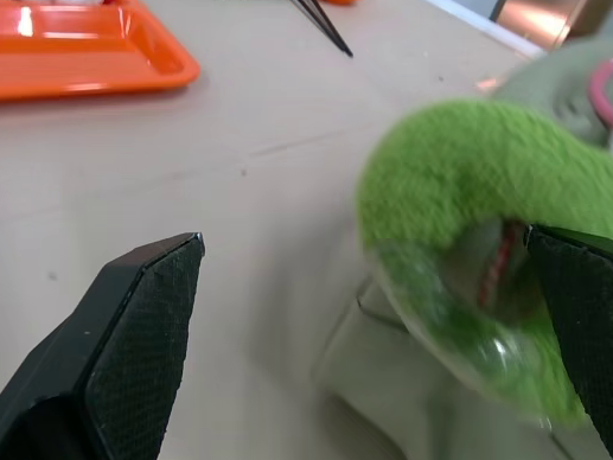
[request] What's the distance to pixel <406, 213> from the camera position in centimetres? Reply in plain English.
[reply] Pixel <406, 213> has a depth from the camera of 10.0 cm.
[request] Estimate, in the real 3D scene, the distance from the fuzzy lime-green plush keychain near <467, 185> to pixel <556, 310>. In centimetres, please. Reply in plain English.
[reply] From the fuzzy lime-green plush keychain near <467, 185> to pixel <556, 310> it is 3.0 cm.
[request] For my depth test, please say which of pixel <414, 189> and pixel <87, 353> is the farther object. Reply in plain English.
[reply] Of the pair pixel <414, 189> and pixel <87, 353>, the one farther out is pixel <414, 189>.
[request] Is the distance from the camera to pixel <158, 76> greater than the distance to the fuzzy lime-green plush keychain near <467, 185>? (Y/N)
[reply] Y
